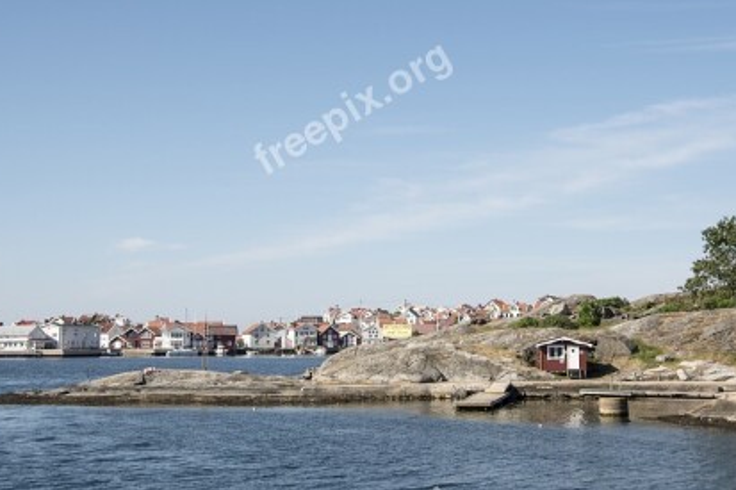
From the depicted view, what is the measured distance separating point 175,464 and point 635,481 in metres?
28.1

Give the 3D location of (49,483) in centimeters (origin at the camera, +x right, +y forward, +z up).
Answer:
(-1757, 5730, -1310)

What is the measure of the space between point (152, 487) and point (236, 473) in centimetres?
608

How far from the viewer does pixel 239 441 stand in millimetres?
75682

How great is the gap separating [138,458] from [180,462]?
355cm

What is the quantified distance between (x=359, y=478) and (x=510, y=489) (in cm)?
893

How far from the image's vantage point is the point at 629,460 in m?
61.3

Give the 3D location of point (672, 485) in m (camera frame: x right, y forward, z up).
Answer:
(15.74, 52.41, -12.35)

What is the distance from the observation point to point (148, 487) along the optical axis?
5537 centimetres

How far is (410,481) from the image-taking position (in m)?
55.4

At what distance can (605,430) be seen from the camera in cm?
7726

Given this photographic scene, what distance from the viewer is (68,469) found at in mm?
62677

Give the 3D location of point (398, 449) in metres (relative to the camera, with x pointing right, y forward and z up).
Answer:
(2.09, 69.11, -13.76)

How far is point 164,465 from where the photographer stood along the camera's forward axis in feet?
208

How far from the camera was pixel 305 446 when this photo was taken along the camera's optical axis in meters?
71.9

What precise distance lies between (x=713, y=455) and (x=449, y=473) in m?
17.0

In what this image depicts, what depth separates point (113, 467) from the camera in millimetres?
62965
